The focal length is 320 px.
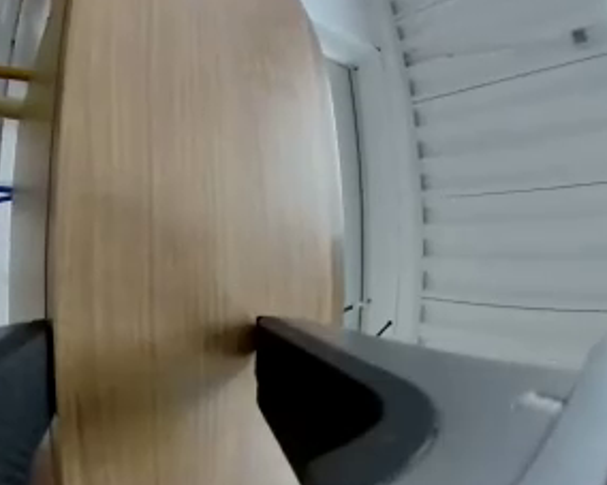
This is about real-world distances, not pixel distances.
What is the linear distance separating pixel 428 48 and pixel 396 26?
1.154 feet

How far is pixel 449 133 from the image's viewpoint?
8.161 ft

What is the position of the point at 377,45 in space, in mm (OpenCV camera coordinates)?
(692, -1502, 2425)

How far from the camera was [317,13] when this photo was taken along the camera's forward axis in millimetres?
1781

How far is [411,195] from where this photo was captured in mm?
2518

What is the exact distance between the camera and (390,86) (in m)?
2.431

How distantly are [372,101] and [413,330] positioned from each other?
176.7 cm

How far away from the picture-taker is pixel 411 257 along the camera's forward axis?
256.3 cm

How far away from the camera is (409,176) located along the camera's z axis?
2.486m

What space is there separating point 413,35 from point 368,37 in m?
0.459

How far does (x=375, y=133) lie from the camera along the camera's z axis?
251.5 cm

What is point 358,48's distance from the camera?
2.232 m

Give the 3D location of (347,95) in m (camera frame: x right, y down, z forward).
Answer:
(0.389, -1.093, 2.422)

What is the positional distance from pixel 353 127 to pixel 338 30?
2.396 feet

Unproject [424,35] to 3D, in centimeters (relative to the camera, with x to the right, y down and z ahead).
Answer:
(110.6, -158.0, 243.9)

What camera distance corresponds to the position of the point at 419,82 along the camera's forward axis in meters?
2.545
